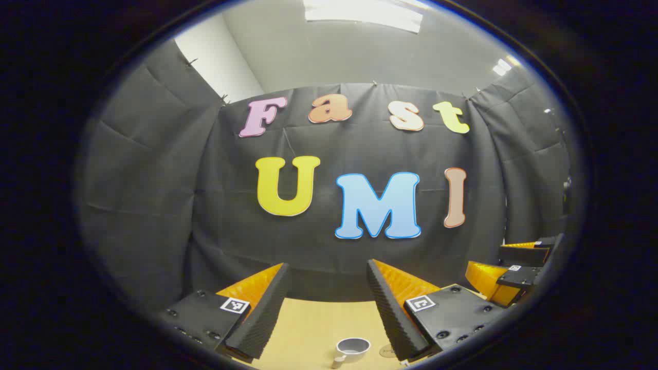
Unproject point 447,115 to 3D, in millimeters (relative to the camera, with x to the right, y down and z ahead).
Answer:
(802, -545, 785)

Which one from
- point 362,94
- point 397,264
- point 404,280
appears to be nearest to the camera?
point 404,280

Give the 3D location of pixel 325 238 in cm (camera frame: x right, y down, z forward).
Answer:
(-1.8, 26.1, 69.2)

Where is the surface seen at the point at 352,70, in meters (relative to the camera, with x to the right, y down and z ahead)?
(0.398, -2.207, 2.047)

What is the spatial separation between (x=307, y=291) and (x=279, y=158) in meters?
0.784

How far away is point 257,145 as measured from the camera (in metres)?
0.873

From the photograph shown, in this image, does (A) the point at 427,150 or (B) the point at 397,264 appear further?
(A) the point at 427,150

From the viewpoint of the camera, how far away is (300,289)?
634 millimetres

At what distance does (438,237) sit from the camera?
62.3cm

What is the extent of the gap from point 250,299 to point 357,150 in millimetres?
798

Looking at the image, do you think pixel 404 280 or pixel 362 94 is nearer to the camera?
pixel 404 280

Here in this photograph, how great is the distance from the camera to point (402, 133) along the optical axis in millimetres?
785

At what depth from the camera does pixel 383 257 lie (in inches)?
25.14

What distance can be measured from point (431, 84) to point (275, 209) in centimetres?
310.0

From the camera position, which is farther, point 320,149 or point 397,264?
point 320,149

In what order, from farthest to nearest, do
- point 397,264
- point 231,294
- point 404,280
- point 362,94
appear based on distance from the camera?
1. point 362,94
2. point 397,264
3. point 404,280
4. point 231,294

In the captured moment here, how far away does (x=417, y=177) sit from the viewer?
69.1cm

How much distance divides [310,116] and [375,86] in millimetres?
555

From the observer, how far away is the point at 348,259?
0.656m

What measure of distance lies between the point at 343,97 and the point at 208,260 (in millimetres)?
1438

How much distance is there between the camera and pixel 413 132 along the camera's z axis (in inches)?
30.50

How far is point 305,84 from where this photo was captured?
244.8 cm

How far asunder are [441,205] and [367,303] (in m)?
0.648
